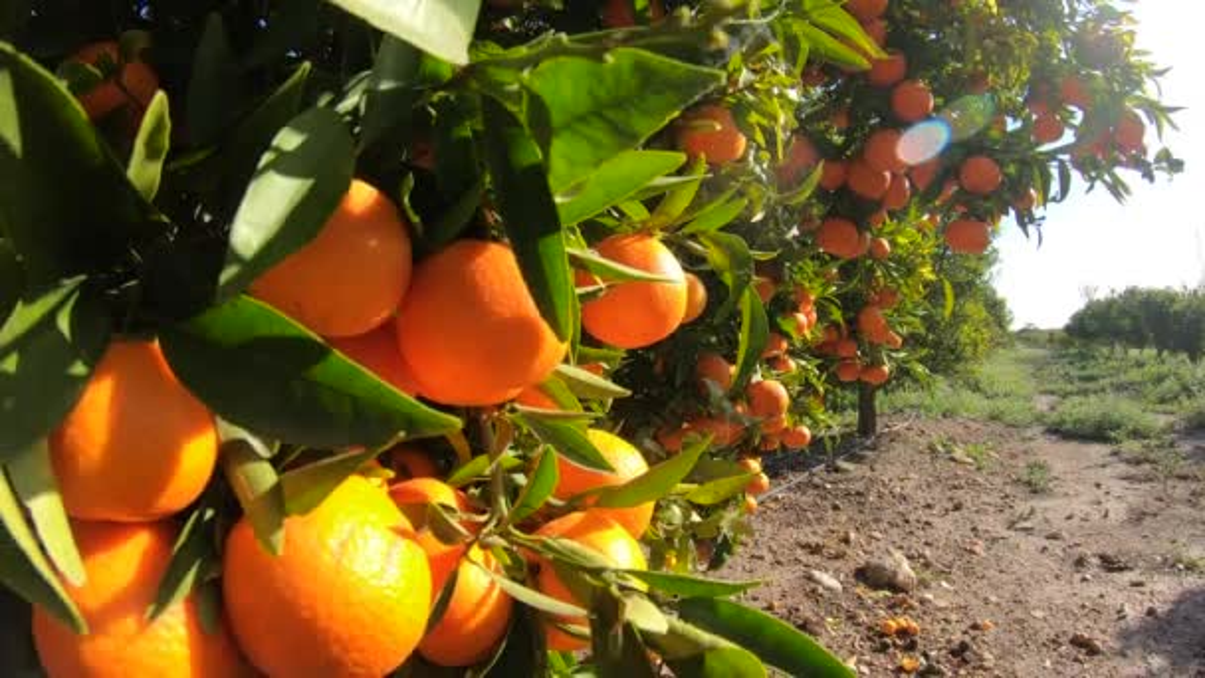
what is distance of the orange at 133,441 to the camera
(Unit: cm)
39.4 cm
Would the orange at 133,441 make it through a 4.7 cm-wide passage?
Nope
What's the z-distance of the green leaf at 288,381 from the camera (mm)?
389 mm
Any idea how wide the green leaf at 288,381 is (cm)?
3.7 cm
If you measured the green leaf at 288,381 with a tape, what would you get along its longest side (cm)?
10.2 cm
